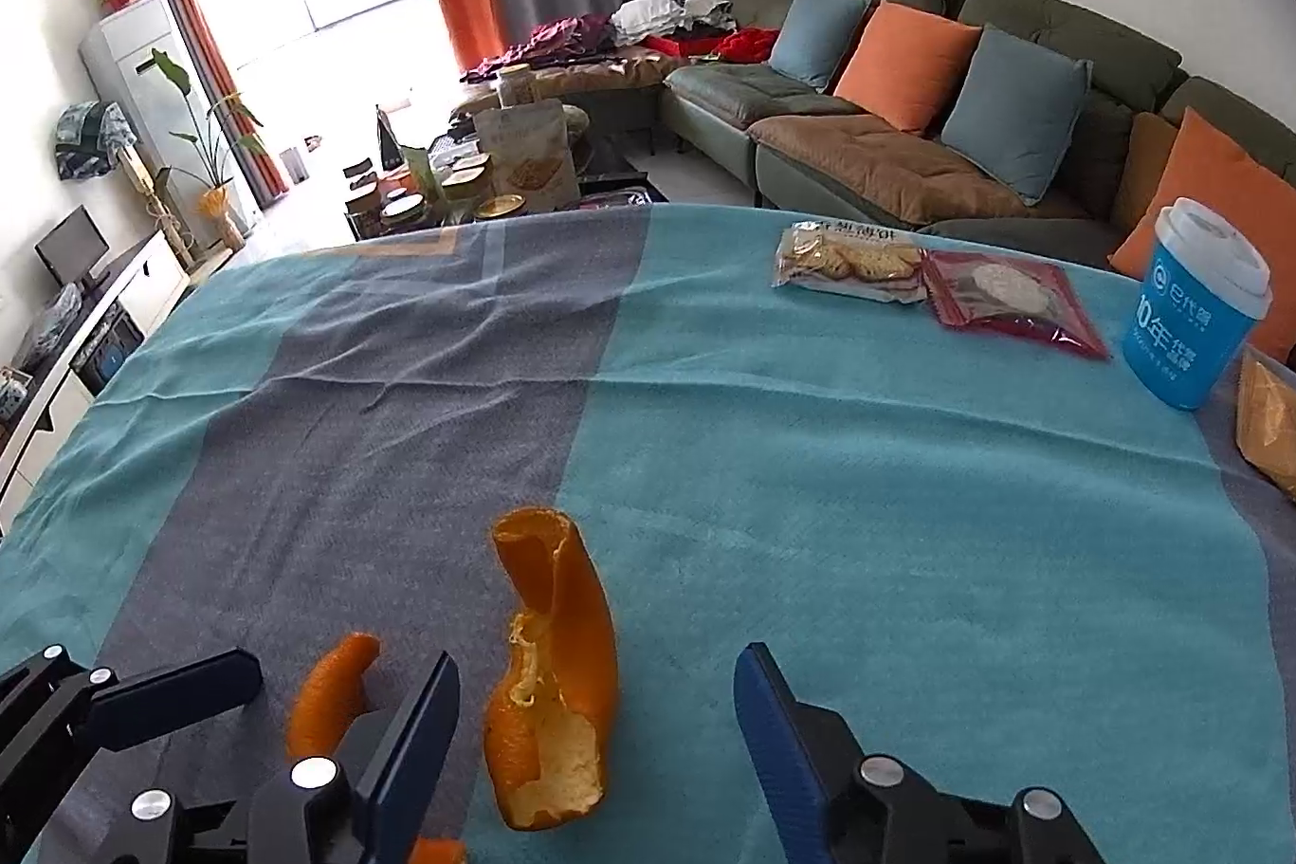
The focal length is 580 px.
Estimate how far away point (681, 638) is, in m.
0.14
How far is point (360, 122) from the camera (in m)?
3.49
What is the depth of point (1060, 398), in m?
0.16
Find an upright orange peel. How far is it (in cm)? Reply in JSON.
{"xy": [553, 687], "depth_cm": 11.8}
